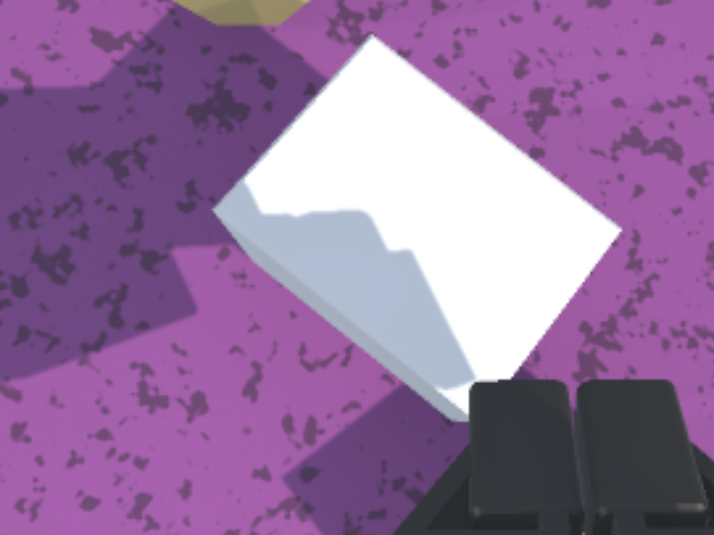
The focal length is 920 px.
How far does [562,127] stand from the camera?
0.618ft

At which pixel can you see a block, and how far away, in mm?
[414, 227], 137 mm

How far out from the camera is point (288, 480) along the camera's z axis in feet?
0.588

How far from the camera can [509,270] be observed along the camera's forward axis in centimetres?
13.6

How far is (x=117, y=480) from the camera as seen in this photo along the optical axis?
180 mm

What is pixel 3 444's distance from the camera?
0.595 ft
